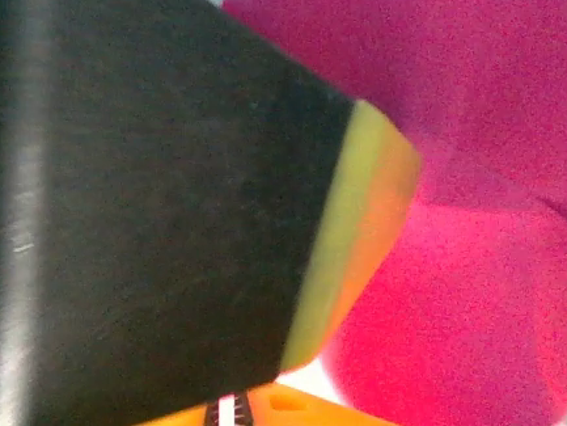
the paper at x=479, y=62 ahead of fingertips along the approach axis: 0.7 in
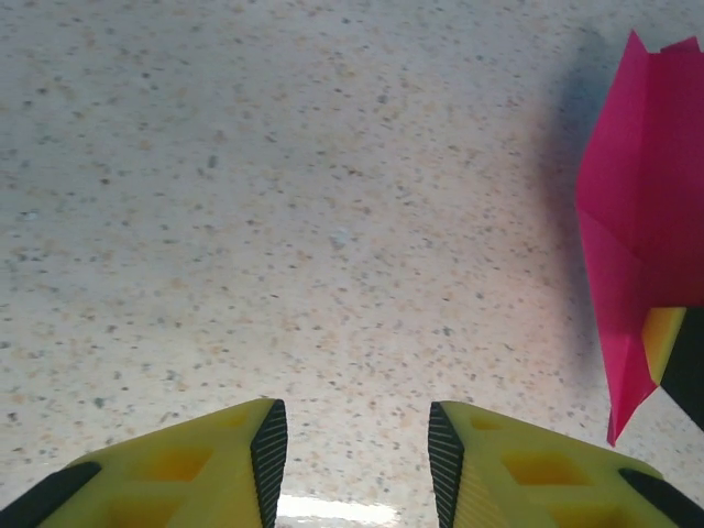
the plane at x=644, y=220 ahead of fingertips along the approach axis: 5.2 in
